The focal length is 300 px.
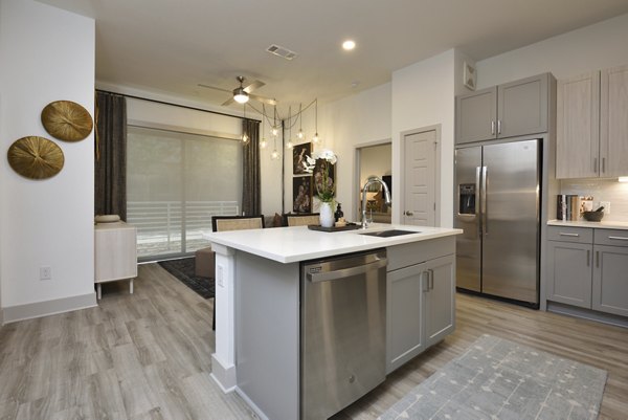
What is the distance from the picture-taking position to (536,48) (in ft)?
11.9

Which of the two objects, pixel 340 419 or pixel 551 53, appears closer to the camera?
pixel 340 419

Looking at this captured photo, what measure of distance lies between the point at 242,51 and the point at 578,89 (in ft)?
12.6

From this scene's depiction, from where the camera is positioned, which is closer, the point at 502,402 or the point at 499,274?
the point at 502,402

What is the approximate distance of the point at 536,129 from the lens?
3203 millimetres

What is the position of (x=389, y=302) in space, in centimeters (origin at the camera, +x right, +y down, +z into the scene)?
(46, 56, 185)

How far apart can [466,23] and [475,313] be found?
3053mm

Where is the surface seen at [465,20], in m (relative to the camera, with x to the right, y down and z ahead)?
(1.58, -1.98, 3.16)

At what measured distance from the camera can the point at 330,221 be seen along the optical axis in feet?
7.61

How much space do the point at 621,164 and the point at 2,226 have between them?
5.90 m

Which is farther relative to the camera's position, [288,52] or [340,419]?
[288,52]

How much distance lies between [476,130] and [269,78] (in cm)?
307

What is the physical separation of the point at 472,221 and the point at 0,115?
4969 mm

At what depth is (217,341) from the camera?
1981 mm

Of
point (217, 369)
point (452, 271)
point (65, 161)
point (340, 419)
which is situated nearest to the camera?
point (340, 419)

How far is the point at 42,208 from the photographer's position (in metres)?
2.97

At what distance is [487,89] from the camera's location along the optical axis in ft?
11.7

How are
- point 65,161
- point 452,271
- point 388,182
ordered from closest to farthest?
point 452,271 → point 65,161 → point 388,182

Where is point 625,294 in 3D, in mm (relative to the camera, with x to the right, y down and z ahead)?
(2839, 773, 2756)

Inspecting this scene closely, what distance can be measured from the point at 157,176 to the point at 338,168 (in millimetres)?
3368

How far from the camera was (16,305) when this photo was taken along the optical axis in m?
2.85

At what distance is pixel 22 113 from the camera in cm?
287

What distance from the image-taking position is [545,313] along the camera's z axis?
314 cm
